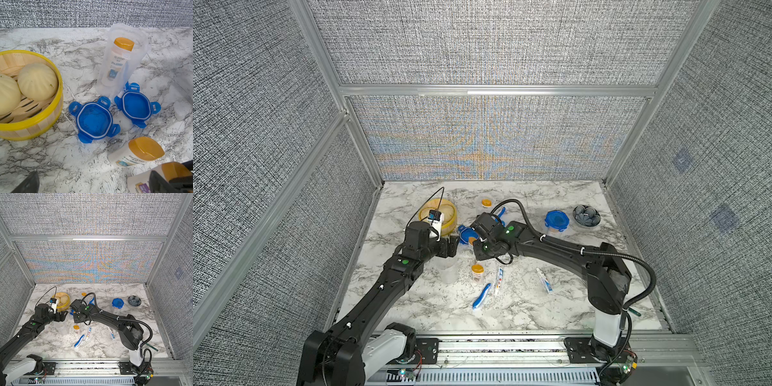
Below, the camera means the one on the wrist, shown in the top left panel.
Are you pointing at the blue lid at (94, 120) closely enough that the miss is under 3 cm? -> No
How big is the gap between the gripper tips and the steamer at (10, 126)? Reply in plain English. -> The steamer at (10, 126) is 15.5 cm away.
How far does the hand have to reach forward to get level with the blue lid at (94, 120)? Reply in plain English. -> 17.7 cm.
